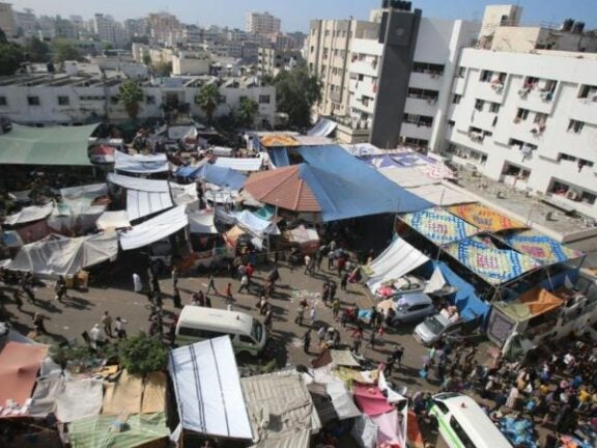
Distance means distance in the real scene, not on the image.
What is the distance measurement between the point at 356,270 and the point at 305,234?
3.26m

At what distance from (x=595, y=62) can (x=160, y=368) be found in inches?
918

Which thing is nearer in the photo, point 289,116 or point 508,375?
point 508,375

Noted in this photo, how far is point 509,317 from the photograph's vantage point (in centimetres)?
1414

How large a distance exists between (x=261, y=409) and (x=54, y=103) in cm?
3472

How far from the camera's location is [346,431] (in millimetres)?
10709

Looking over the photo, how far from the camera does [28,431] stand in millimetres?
9007

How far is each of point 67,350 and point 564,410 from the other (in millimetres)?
14253

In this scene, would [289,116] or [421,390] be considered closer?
[421,390]

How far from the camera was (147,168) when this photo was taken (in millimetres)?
25083

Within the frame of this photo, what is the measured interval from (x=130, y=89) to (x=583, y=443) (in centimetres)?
3800

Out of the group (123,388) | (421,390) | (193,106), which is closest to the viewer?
(123,388)

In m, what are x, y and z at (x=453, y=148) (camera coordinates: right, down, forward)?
(11.87, -5.75, 30.16)

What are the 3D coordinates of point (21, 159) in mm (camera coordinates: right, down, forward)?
(-15215, -3560, 22160)

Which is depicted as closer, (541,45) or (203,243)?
(203,243)

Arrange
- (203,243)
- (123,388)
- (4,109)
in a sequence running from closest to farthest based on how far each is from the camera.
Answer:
(123,388)
(203,243)
(4,109)

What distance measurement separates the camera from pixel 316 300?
16456 mm

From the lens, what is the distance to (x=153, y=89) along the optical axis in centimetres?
3730

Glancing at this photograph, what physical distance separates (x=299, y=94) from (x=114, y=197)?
2833 cm

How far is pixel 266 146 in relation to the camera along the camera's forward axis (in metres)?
28.5

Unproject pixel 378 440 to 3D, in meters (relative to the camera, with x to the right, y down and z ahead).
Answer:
(2.04, 5.47, 10.01)

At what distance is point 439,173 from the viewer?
23.6 metres

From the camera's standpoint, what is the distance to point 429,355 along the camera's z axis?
13493mm
